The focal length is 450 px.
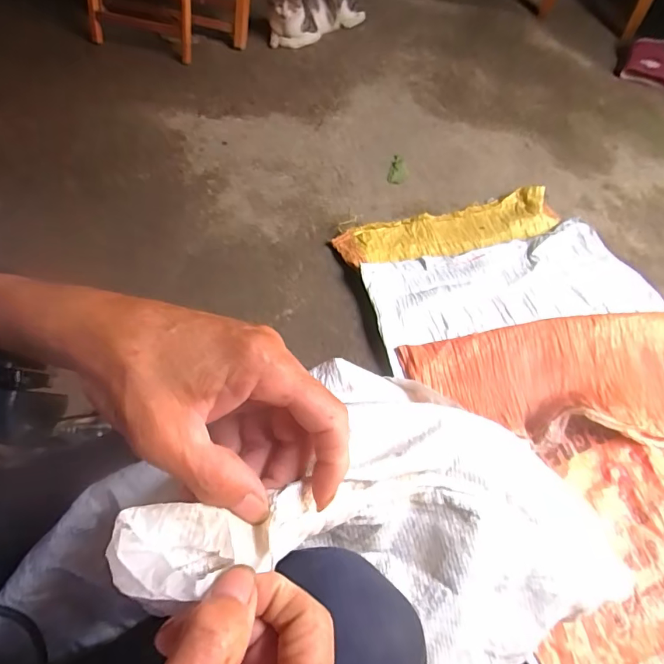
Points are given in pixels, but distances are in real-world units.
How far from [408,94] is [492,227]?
1.677 ft

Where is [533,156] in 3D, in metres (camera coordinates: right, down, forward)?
(0.482, -0.421, 1.084)

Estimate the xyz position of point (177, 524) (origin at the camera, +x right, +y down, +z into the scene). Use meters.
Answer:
(-0.069, 0.085, 0.202)

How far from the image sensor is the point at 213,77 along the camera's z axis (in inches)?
50.74

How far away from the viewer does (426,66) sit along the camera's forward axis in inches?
50.42

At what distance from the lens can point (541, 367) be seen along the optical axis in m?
0.765

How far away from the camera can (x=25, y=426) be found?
24.0cm

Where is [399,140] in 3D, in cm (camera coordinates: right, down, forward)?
(16.6, -47.2, 111.6)

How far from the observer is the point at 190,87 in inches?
49.20

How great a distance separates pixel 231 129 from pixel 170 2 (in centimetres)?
56.6

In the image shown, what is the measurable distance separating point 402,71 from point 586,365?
96.3 cm

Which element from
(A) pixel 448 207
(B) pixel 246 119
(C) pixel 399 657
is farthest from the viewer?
(B) pixel 246 119

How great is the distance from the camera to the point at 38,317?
0.670 ft

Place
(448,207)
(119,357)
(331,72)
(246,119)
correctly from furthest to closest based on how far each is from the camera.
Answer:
(331,72), (246,119), (448,207), (119,357)

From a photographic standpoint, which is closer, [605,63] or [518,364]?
[518,364]

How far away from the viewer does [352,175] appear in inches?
41.33

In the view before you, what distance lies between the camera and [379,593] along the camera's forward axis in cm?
26.7

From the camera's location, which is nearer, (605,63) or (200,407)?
(200,407)

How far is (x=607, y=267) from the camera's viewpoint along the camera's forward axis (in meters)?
0.886

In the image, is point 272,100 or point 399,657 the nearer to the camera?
point 399,657

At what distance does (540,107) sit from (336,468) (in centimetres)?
127.7

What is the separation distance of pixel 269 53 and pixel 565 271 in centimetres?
106.1

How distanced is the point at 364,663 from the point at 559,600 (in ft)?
0.758
